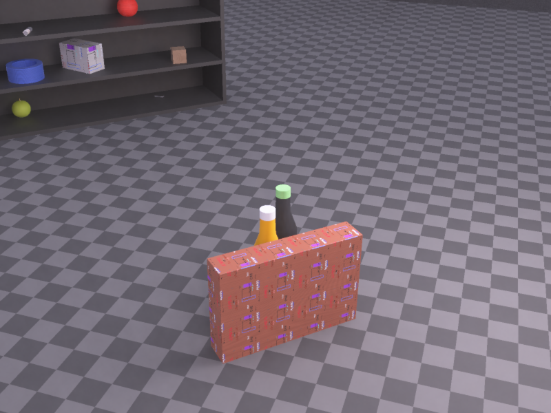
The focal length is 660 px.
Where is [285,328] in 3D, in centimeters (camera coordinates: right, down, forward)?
(1.9, 23.0, 124.0)

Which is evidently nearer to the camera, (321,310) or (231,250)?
(321,310)

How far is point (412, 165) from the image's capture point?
6.419ft

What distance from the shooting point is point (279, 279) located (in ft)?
3.863

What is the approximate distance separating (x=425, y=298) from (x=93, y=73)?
1.355 meters

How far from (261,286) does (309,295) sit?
114mm

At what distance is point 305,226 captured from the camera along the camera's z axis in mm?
1641

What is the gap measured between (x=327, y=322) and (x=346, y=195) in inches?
22.45

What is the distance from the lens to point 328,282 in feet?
4.069

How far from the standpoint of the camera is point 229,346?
1.192m

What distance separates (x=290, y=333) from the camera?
4.111ft

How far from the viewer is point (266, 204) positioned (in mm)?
1739

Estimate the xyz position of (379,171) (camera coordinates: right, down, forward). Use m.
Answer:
(0.302, -0.104, 1.921)

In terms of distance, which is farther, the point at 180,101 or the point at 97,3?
the point at 180,101

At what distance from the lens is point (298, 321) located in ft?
4.096

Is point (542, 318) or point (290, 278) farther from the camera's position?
point (542, 318)

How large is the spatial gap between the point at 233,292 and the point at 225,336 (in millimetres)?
94
